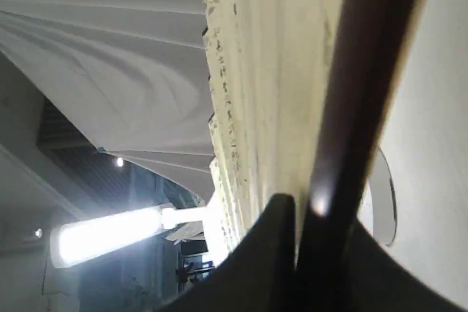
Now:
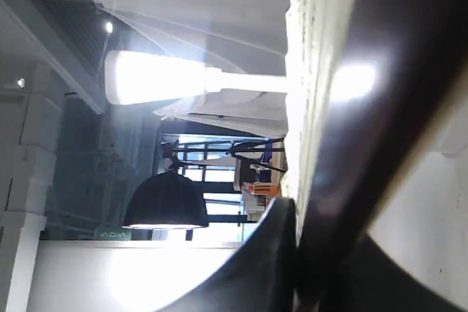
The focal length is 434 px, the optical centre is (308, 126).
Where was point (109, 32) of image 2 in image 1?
[120, 166]
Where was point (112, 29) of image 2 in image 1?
[123, 163]
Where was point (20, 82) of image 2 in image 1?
[37, 232]
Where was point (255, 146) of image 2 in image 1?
hidden
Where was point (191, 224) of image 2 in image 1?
out of view
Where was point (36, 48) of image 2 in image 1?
[51, 196]
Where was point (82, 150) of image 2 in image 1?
[104, 288]
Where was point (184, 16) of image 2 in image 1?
[178, 143]
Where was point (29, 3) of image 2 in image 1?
[41, 156]
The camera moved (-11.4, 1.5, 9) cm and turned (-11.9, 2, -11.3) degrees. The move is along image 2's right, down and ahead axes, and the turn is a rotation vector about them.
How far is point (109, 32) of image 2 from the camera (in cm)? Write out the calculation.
Same point in image 1: (120, 166)
Lens distortion: small
With the camera's turn undone = (120, 166) rotated by (11.9, -2, 11.3) degrees = (104, 36)
Disparity in x = 104 − 109 = -5 px, too small to triangulate
Depth by eye ≈ 495.6 cm
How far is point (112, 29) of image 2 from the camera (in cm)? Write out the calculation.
Same point in image 1: (123, 163)
Lens distortion: small
With the camera's turn undone = (123, 163) rotated by (11.9, -2, 11.3) degrees = (108, 33)
Disparity in x = 108 − 112 = -4 px, too small to triangulate
Depth by eye ≈ 502.0 cm
